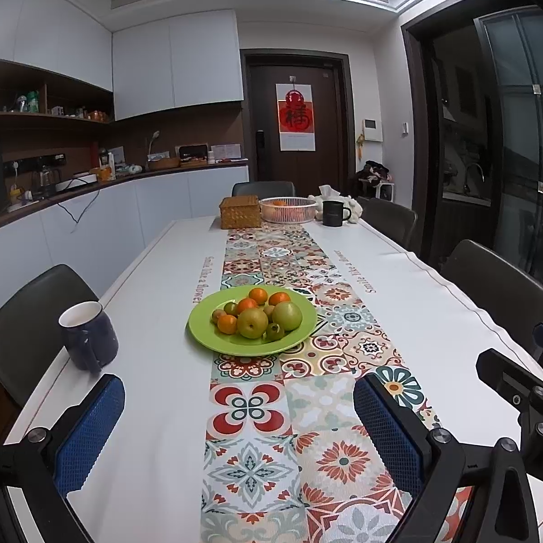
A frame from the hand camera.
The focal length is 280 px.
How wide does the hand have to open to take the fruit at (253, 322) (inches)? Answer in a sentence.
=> The real width of the fruit at (253, 322) is roughly 1.9 inches.
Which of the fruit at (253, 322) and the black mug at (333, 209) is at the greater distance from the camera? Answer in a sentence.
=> In terms of distance to the camera, between the fruit at (253, 322) and the black mug at (333, 209) the larger belongs to the black mug.
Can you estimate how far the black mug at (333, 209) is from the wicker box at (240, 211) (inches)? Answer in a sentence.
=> Measured in 3D, the distance from the wicker box at (240, 211) to the black mug at (333, 209) is 14.4 inches.
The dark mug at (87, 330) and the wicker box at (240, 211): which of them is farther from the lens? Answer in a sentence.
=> In this photo, of the dark mug at (87, 330) and the wicker box at (240, 211), the more distant one is the wicker box.
